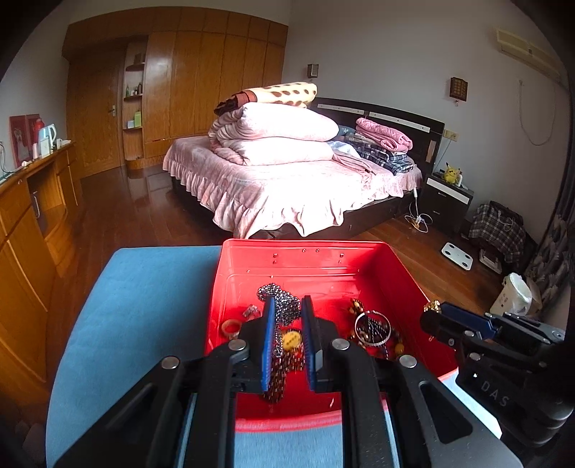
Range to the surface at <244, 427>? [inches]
5.3
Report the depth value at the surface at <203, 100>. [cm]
250.2
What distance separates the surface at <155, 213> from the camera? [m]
1.515
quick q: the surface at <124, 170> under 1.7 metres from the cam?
no
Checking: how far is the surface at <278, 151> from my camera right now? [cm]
102.3
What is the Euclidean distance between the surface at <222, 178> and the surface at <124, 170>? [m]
2.613
